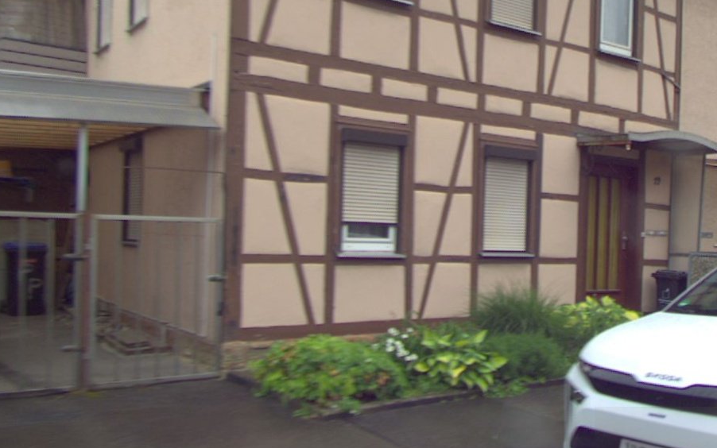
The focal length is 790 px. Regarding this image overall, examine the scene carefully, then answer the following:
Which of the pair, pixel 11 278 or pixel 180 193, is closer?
pixel 180 193

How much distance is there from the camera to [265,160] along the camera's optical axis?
26.7 feet

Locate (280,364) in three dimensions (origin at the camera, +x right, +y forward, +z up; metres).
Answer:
(-0.66, 6.99, -1.18)

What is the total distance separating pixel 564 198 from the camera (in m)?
10.2

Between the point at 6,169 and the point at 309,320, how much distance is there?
697 centimetres

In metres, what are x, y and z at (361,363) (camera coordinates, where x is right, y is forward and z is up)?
(0.03, 6.56, -1.11)

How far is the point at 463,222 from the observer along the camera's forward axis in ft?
30.9

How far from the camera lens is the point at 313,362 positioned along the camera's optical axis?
657 centimetres

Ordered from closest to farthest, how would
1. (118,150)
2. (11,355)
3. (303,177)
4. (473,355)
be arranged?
(473,355) < (303,177) < (11,355) < (118,150)

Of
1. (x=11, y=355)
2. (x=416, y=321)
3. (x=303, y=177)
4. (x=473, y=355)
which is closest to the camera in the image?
(x=473, y=355)

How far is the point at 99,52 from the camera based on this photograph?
12.5 m

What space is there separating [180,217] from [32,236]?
15.8 feet

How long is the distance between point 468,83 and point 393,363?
13.1 feet

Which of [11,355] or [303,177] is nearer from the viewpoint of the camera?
[303,177]

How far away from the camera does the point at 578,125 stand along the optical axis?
10.3m

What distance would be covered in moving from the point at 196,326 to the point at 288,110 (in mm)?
2371

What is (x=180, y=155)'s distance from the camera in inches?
362

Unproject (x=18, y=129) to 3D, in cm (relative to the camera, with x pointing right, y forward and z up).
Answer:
(-428, 1079, 115)

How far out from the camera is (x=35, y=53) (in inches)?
507

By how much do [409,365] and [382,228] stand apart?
2315 mm

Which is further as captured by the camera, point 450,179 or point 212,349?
point 450,179

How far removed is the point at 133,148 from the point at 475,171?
456 centimetres

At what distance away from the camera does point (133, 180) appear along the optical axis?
35.7 ft
